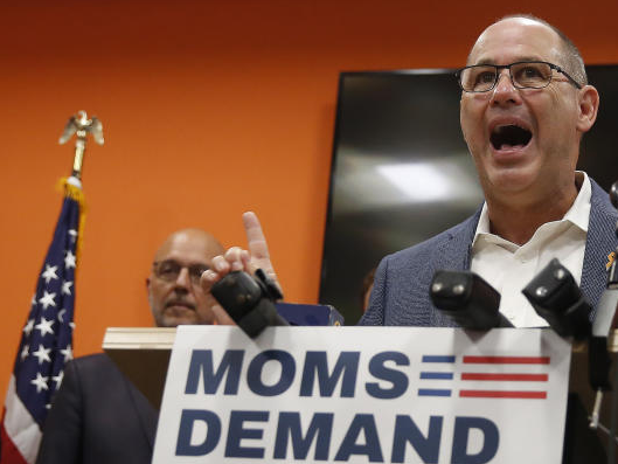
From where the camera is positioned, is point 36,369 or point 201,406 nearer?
point 201,406

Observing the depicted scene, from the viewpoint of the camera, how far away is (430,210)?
4.49 meters

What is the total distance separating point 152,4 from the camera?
207 inches

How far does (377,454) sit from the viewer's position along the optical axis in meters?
1.30

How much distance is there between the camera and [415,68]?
4.78 meters

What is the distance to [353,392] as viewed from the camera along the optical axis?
1337 mm

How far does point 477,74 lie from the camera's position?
2171 mm

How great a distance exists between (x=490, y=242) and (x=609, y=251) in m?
0.30

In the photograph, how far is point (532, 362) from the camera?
1270mm

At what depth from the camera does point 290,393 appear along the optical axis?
1.37 metres

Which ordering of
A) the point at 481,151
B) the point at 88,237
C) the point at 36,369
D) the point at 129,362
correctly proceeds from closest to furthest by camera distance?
the point at 129,362, the point at 481,151, the point at 36,369, the point at 88,237

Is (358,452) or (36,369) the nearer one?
(358,452)

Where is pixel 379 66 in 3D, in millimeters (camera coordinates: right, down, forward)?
(277, -653, 4834)

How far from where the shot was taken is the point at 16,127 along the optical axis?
5262mm

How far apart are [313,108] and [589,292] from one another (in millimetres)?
3113

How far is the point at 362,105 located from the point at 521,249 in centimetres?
267

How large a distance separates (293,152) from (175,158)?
0.50 m

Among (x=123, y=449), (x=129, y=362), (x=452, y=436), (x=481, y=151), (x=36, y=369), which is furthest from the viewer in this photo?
(x=36, y=369)

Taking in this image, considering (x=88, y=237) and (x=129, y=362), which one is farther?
(x=88, y=237)

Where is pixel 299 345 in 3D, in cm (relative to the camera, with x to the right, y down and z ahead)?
(-1, 13, 139)

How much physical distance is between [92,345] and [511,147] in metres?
3.05

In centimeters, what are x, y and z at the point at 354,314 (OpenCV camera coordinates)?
(17, 30, 443)

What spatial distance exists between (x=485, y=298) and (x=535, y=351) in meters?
0.08
